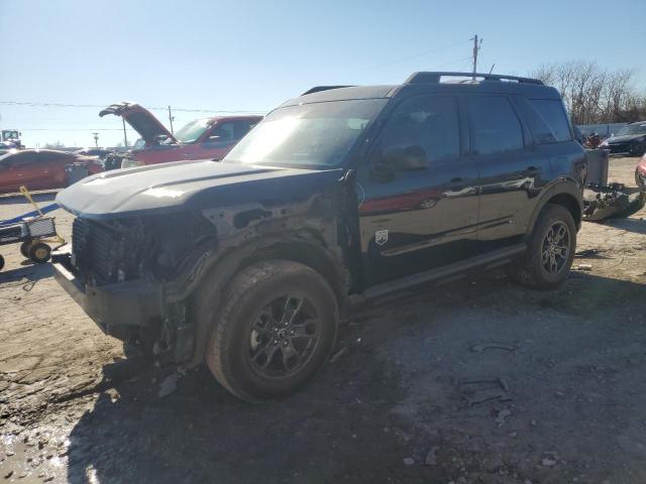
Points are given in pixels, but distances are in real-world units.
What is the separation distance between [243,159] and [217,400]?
6.45 ft

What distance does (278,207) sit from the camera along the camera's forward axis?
2.95 meters

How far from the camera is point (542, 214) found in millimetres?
4855

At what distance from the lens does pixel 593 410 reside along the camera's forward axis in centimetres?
292

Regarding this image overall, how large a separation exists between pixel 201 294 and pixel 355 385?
126 centimetres

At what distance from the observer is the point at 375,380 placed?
11.1 ft

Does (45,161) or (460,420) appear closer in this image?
(460,420)

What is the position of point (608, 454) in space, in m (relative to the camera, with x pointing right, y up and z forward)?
(1.49, -1.11, 2.52)

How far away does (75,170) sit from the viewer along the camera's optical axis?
15.4 m

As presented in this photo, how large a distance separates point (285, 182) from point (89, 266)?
4.42ft

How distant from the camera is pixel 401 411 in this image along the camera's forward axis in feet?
9.79

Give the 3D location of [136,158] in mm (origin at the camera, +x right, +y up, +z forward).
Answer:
(-4001, 1789, 10398)

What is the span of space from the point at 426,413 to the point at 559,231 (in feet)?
9.98

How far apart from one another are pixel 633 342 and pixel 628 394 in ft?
3.02

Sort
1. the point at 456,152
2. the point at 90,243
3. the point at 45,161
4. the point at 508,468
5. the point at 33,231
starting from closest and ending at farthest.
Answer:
the point at 508,468
the point at 90,243
the point at 456,152
the point at 33,231
the point at 45,161

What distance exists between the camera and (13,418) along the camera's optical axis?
3035 millimetres

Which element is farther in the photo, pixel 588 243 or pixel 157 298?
pixel 588 243

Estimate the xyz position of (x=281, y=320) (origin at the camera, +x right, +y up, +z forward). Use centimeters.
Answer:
(-27, -50, 310)

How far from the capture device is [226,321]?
110 inches

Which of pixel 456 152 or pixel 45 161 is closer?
pixel 456 152

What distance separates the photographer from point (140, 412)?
3.07 metres

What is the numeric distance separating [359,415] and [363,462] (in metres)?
0.42

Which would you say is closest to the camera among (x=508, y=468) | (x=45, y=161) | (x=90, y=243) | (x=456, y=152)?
(x=508, y=468)
